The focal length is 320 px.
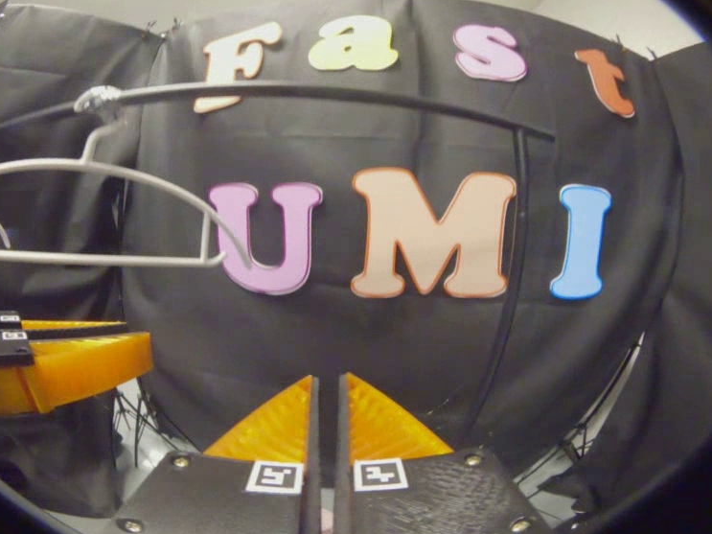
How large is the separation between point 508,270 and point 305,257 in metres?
0.452

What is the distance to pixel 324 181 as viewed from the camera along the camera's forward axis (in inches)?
24.97

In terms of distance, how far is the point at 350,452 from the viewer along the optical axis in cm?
8.0

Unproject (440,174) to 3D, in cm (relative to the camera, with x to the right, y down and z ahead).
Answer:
(18.1, -21.8, 59.8)

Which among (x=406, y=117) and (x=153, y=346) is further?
(x=153, y=346)

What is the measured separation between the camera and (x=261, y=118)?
645 mm

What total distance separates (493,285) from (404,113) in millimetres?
469

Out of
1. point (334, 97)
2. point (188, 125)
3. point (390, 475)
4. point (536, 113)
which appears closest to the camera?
point (390, 475)

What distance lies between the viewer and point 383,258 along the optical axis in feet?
2.078

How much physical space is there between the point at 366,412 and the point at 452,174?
0.594 meters

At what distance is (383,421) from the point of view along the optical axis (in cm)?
10.3

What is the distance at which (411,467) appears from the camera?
0.218 ft

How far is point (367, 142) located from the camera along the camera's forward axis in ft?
2.008

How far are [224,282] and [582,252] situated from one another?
0.859 meters

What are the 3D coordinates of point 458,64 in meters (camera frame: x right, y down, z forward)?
(0.270, -0.555, 0.564)

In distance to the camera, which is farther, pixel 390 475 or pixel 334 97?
pixel 334 97

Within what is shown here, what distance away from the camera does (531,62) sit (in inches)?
20.60

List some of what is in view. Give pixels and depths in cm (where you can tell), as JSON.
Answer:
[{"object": "empty hanger", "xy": [81, 215]}, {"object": "black rail", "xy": [326, 91], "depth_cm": 23.4}]
